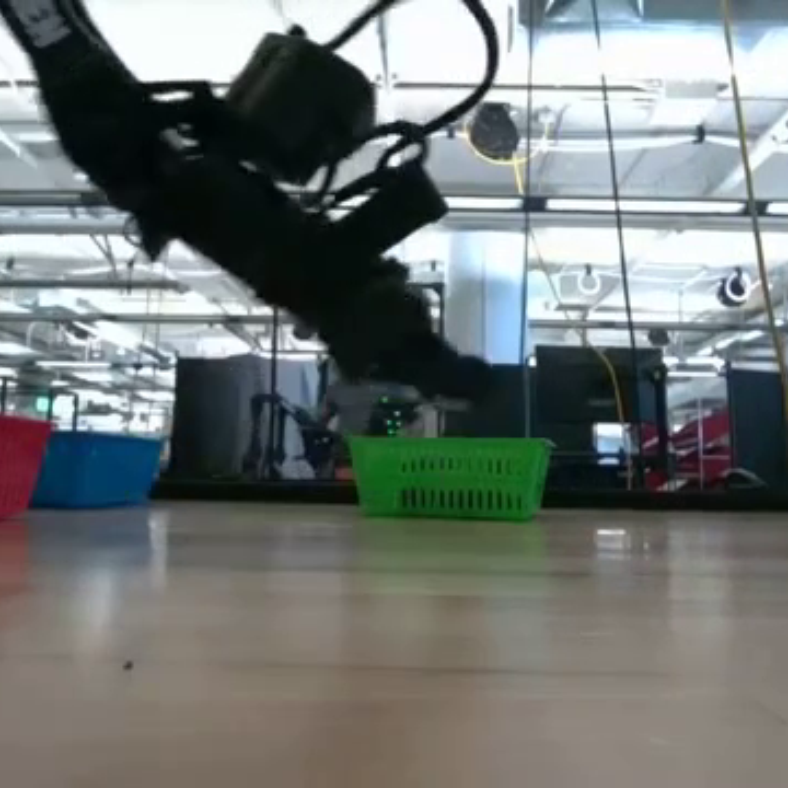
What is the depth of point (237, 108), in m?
0.405
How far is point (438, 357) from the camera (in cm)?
41.1
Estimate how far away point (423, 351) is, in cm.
41.0
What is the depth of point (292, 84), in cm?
38.8
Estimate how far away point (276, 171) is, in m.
0.406
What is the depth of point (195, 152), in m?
0.444
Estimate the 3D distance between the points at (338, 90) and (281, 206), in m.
0.073
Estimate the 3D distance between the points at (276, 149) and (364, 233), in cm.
6.8
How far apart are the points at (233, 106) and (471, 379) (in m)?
0.207
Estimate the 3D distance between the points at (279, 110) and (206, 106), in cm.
3.8
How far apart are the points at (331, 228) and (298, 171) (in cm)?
5.9
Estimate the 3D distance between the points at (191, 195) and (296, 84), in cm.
8.4
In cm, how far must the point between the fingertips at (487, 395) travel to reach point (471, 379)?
1.8
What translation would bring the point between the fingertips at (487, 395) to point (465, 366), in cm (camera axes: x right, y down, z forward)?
-1.4, -1.7, -1.6
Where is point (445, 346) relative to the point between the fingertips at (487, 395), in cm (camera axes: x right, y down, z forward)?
-2.6, -2.7, -2.4
